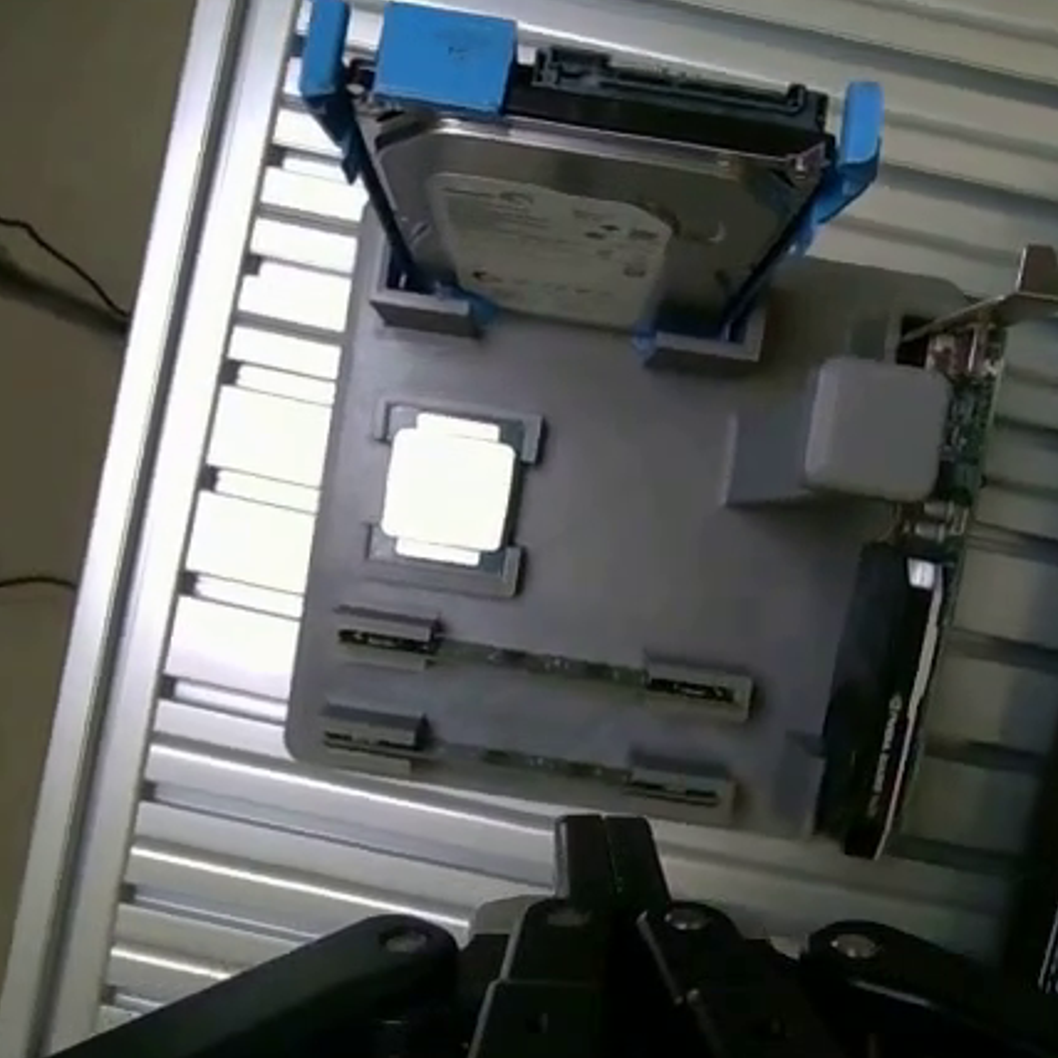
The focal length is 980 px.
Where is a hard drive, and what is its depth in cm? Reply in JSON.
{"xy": [573, 187], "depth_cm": 21.9}
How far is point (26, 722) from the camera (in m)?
1.242
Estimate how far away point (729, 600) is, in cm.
34.7
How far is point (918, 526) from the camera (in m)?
0.285
